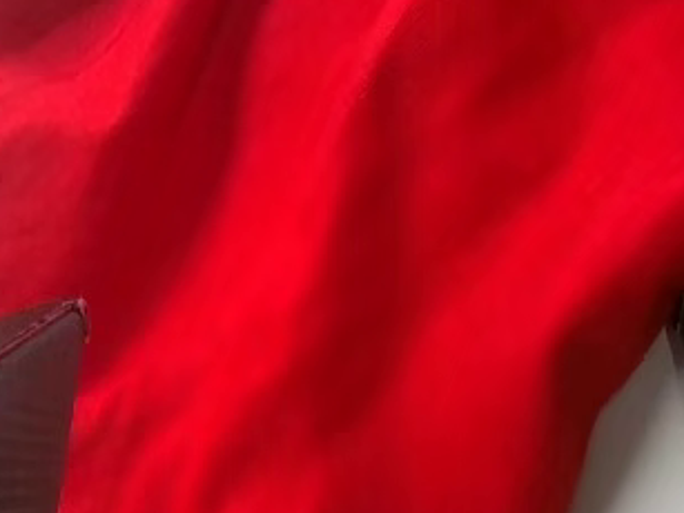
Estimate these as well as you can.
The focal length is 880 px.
Which one is farther, camera-wise: point <290, 141> or point <448, 36>? Answer in a sentence.
Point <290, 141> is deeper.
Tell me how far it is between point <422, 195> and point <290, 141>. (in inches) Tell me briefly.
~1.2 inches
what is distance between point <602, 85> and point <134, 382>
(in inches) Tell me briefly.
Best guess: 3.0 inches.
From where this photo was taken, how far away is point <538, 297>? (in inches) Tell me briefly.
3.8 inches.
In this photo, does point <134, 382> lie less than 2 inches from the point the shot was taken from? True or false?
False
In this photo, does point <602, 85> lie less than 10 inches from the point the shot was taken from? True or false?
True
Estimate the camera's range to point <391, 308>. (in inches) Answer in a sentence.
It's about 4.2 inches away.
Point <422, 195> — depth? (in inches) Tell me briefly.
4.3 inches from the camera.
